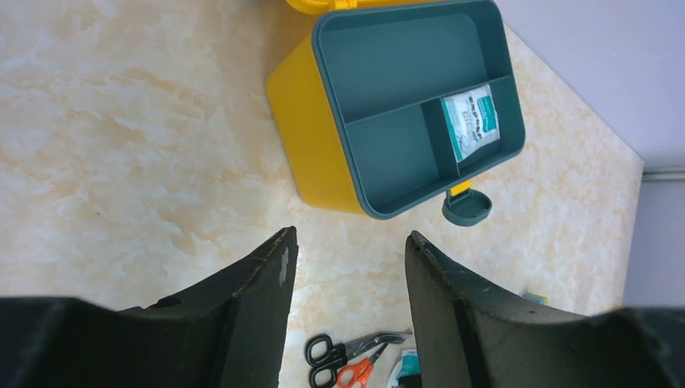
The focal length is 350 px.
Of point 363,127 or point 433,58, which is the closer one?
point 363,127

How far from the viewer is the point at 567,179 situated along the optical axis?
0.643 m

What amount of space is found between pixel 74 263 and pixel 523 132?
423mm

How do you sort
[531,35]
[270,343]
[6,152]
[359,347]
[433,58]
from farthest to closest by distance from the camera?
[531,35] → [359,347] → [433,58] → [6,152] → [270,343]

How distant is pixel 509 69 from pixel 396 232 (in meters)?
0.220

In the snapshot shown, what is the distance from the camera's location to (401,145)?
31.0 cm

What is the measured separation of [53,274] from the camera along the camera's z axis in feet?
0.872

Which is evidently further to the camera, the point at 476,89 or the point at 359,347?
the point at 359,347

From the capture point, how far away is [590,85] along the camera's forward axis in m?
0.627

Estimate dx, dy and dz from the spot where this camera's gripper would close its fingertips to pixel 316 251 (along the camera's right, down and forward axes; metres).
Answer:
(-0.035, 0.044, 0.232)

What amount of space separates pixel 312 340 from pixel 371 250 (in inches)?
4.72

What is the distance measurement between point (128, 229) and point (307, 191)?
0.157 m

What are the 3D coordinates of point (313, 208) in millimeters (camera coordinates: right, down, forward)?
(-38, 16, 379)

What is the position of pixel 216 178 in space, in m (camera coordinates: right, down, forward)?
(-0.124, -0.015, 0.327)

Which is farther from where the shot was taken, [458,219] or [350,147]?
[458,219]

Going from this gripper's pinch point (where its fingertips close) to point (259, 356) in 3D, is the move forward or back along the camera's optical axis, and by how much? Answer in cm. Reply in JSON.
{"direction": "back", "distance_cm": 5.8}

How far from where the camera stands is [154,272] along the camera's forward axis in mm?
301

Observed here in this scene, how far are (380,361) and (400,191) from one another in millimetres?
238

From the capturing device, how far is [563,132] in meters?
0.635

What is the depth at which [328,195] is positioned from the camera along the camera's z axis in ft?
0.995

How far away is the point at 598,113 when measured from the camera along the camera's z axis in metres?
0.700

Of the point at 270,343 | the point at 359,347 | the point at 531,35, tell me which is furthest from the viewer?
the point at 531,35

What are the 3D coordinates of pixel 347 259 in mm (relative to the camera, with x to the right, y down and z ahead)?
(-1, 75, 401)

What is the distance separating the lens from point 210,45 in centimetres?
32.4

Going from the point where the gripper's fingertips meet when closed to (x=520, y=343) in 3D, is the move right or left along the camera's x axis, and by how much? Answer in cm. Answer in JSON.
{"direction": "right", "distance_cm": 2.4}

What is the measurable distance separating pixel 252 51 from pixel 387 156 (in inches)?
6.84

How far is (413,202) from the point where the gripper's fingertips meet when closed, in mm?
146
